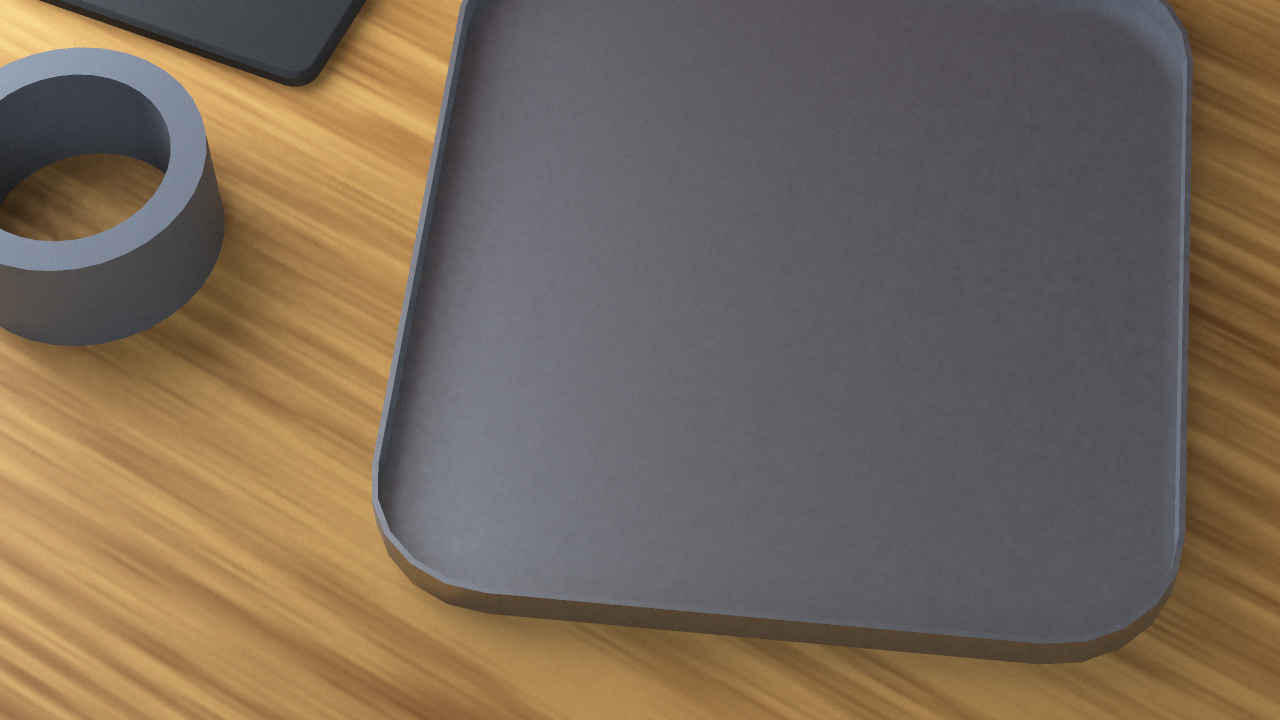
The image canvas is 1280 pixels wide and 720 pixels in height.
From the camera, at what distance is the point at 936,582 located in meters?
1.021

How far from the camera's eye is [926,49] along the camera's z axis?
115.0 cm

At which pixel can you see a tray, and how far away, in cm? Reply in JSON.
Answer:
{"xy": [802, 322], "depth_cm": 108.1}

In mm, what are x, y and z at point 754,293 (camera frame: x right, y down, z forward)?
(42, -24, 1089)

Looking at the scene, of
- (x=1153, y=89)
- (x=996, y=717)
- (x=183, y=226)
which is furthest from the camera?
(x=1153, y=89)

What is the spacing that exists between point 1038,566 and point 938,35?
238mm

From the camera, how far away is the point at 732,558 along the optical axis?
1.028 metres

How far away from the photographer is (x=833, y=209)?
3.638 feet

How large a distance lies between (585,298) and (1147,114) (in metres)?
0.229

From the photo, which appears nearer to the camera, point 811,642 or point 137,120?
point 811,642

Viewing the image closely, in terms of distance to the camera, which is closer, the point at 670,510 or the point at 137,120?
the point at 670,510

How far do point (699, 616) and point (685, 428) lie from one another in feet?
0.268

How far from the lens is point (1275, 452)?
1050 mm

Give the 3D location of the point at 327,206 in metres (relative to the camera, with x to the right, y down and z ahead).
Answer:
(-0.118, -0.058, 1.118)

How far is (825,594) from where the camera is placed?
1.019m

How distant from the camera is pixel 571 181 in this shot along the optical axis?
3.670ft

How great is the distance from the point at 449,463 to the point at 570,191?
0.127 m

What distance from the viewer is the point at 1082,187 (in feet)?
3.649
